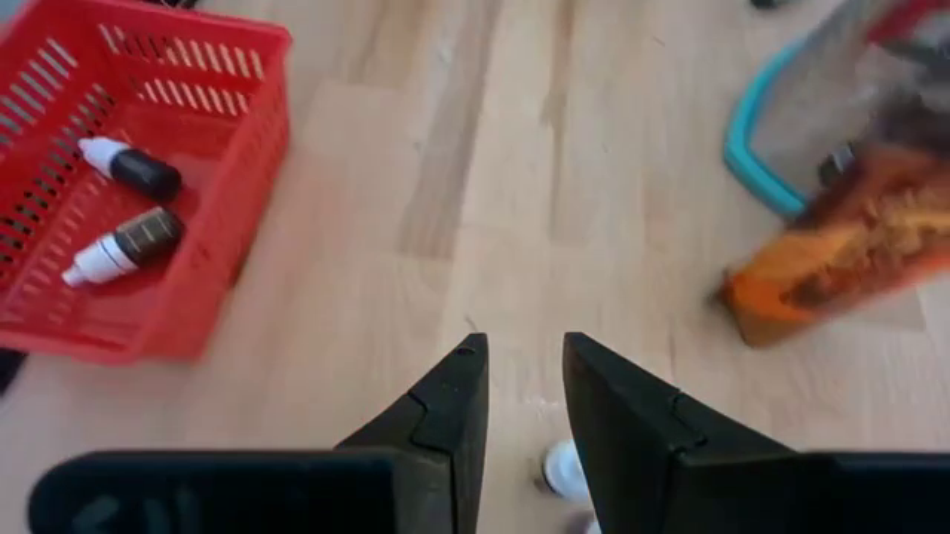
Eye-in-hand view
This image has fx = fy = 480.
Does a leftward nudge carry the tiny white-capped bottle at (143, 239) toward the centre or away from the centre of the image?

away from the centre

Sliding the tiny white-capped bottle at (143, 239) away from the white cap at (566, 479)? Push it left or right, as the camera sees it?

left

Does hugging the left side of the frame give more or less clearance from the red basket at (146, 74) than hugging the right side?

less

